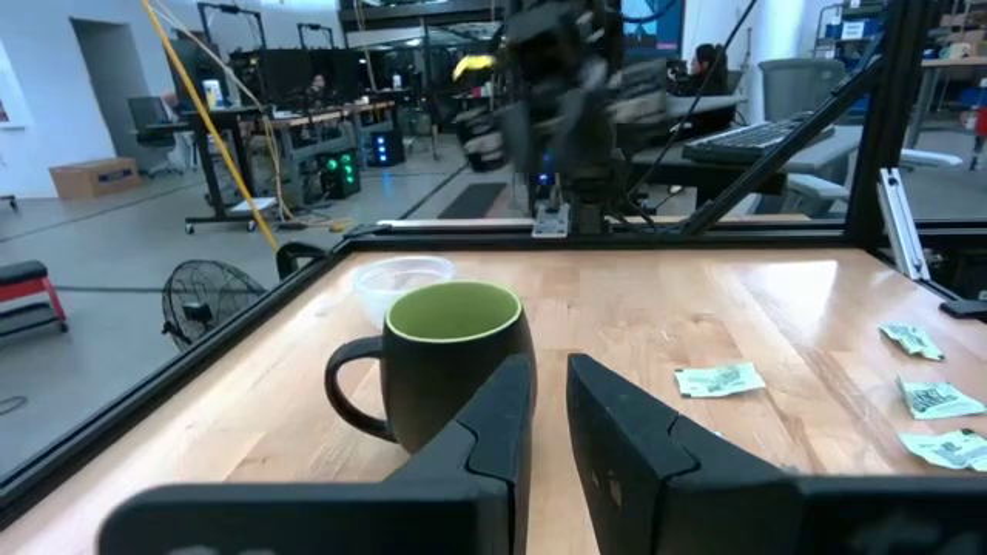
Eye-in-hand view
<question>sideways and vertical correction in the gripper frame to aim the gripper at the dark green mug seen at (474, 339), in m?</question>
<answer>left by 0.024 / down by 0.068</answer>
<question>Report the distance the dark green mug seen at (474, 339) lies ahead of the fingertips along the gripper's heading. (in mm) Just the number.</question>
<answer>151</answer>
